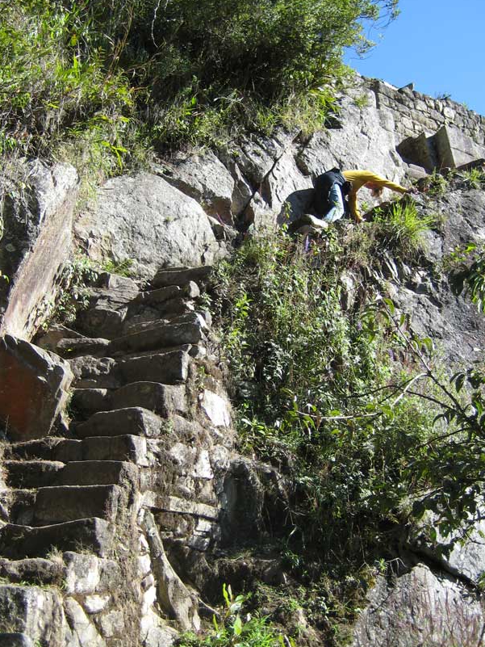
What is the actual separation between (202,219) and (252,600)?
3.93 m

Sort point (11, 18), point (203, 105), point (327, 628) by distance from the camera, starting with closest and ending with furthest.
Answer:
point (327, 628), point (11, 18), point (203, 105)

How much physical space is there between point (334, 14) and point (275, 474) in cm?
580

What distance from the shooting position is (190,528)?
397 centimetres

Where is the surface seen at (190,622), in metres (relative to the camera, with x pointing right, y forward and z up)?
(-0.26, 3.63, -1.46)

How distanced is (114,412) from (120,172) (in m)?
3.11

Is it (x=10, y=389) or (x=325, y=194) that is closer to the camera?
(x=10, y=389)

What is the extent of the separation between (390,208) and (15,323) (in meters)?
4.23

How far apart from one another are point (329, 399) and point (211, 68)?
184 inches

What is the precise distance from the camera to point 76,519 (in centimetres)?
351

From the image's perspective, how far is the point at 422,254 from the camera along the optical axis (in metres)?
7.30

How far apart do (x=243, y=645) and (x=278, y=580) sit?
0.73m

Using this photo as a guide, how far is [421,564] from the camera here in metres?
4.23

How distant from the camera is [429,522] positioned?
434cm

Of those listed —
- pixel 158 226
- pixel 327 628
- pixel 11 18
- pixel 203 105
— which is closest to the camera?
pixel 327 628

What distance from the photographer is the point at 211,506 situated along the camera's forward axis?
4142mm

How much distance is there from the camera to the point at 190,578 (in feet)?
12.6

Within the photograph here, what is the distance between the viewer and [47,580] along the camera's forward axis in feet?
9.92

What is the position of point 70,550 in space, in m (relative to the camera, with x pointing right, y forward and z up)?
(-0.76, 3.28, -1.01)

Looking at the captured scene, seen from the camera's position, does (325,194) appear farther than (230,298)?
Yes

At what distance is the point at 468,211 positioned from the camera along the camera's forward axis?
26.8 feet

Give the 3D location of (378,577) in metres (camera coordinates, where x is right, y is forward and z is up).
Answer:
(0.73, 4.02, -1.36)

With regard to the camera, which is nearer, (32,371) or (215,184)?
(32,371)
